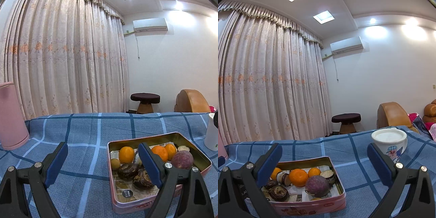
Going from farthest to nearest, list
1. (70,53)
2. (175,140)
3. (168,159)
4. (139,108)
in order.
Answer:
(139,108)
(70,53)
(175,140)
(168,159)

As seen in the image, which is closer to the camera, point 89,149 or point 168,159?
point 168,159

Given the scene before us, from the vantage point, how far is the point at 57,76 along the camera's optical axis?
3.477ft

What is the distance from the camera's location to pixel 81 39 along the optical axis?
1143mm

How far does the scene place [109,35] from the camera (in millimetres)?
1732

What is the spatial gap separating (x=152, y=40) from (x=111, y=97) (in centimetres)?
170.7

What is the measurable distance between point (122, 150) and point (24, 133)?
34.6 cm

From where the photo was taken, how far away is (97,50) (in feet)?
4.971

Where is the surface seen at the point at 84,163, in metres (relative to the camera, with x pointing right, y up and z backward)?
(-0.055, -0.126, -0.213)

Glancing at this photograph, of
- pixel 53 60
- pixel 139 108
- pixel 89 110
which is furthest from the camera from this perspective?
pixel 139 108

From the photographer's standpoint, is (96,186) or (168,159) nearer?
(96,186)

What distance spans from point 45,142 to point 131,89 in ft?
8.245

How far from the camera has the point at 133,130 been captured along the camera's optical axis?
0.311 m

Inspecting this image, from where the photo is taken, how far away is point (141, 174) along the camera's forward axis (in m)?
0.148

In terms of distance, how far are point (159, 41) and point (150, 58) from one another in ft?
1.616

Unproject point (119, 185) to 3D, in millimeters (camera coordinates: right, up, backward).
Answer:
(21, -139, -154)

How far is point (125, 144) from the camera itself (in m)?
0.232

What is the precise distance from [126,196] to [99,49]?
181.8 centimetres

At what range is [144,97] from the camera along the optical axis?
191.7cm

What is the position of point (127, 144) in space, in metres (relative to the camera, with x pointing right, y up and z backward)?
(0.044, -0.082, -0.233)

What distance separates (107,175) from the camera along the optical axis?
0.602ft

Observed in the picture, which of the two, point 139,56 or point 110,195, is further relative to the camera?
point 139,56

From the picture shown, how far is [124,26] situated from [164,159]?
117.11 inches
